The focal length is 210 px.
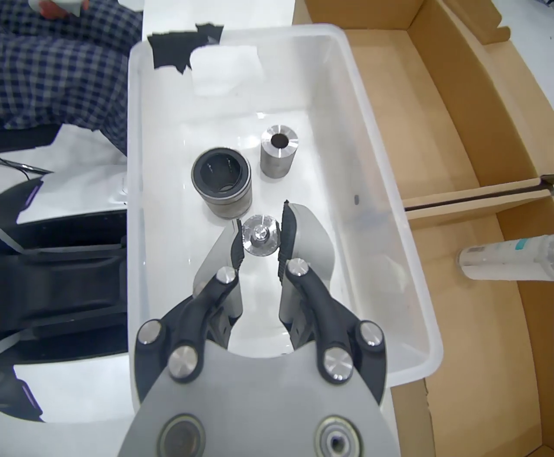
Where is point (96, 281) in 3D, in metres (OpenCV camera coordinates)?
(-0.424, 0.157, 0.497)

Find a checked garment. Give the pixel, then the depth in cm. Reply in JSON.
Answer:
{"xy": [60, 56], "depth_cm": 35.1}

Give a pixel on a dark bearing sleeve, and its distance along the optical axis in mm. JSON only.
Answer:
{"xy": [221, 181], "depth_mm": 227}

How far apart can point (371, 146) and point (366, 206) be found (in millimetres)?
51

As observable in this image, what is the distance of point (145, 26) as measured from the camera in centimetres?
30.9

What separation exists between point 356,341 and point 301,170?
0.217m

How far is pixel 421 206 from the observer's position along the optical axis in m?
0.181

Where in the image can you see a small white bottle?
[505,257]

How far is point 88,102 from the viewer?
404mm

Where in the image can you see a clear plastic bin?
[372, 143]

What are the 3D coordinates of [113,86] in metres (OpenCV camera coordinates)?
(-0.314, -0.269, 0.403)

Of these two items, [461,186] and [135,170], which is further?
[461,186]

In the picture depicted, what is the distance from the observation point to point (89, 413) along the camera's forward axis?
368 mm

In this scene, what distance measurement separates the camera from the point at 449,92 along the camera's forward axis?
0.906ft

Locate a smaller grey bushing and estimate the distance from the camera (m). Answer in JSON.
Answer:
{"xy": [279, 149], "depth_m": 0.206}

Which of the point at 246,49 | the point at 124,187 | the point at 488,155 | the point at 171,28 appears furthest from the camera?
the point at 124,187

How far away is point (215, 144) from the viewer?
262 millimetres

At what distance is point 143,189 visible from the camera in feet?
0.491

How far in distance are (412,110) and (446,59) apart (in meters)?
0.094

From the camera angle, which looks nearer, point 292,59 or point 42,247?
point 292,59

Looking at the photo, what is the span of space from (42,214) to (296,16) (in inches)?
25.48

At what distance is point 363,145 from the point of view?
0.172 m
